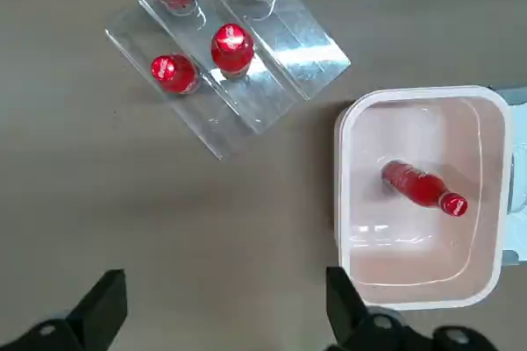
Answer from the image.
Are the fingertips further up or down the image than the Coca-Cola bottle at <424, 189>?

Down.

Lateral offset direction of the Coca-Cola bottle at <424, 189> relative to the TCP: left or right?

Right.

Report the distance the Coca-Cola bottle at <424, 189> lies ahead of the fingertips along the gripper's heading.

~13.2 in.

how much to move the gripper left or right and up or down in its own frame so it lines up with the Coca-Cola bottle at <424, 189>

Right: 10.5 in / down: 1.5 in.

